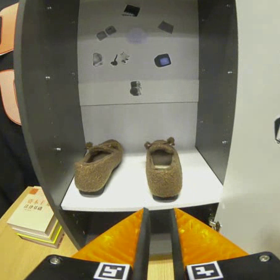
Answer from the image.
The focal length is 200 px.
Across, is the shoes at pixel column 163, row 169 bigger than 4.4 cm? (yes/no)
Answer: Yes
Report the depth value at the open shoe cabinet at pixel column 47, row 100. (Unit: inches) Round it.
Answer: 15 in
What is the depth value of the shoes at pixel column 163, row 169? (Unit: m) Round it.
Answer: 0.40 m
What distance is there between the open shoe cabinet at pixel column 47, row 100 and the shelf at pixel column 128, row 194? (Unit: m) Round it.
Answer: 0.29 m
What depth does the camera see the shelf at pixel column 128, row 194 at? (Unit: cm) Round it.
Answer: 43 cm
